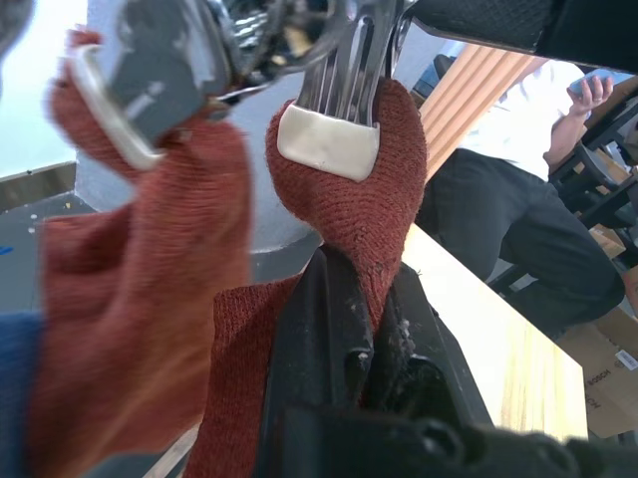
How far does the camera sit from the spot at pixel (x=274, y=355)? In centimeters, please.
6.3 cm.
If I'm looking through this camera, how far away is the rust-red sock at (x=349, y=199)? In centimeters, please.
7.7 cm.
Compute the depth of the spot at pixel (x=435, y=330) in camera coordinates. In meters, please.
0.065 m.
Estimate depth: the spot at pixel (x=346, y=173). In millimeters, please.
78 mm.
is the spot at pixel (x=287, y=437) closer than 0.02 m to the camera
No.
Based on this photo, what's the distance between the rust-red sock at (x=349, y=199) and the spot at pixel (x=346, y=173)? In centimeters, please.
0.5 cm.
